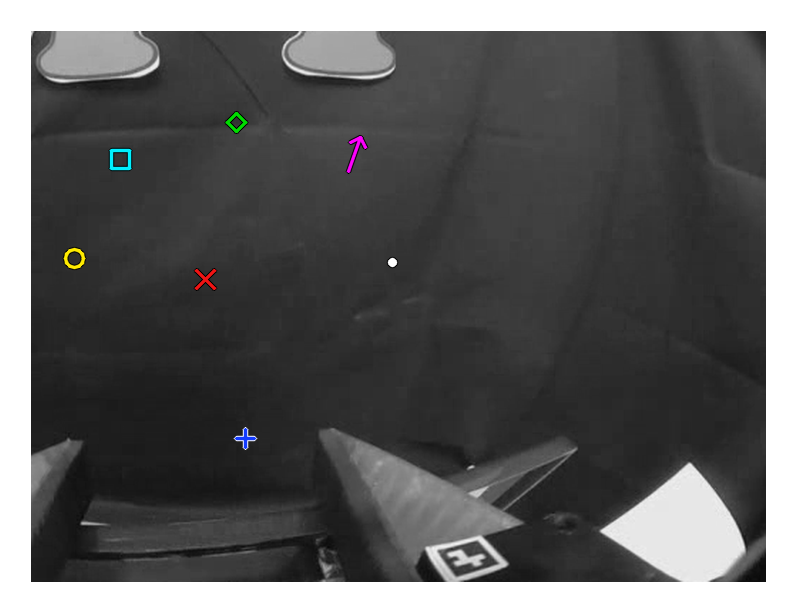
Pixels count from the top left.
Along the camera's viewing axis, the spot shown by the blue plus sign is eighty-six centimetres out.
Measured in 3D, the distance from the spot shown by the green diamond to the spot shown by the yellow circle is thirty-two centimetres.
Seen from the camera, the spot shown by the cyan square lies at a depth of forty-nine centimetres.
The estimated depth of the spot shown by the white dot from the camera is seventy-six centimetres.
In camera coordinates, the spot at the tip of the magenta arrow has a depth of sixty-two centimetres.
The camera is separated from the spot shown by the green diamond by fifty-four centimetres.
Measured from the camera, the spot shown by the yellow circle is fifty-three centimetres away.
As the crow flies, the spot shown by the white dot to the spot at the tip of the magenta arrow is twenty-four centimetres.
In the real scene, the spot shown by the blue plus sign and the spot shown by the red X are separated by forty-one centimetres, point to point.
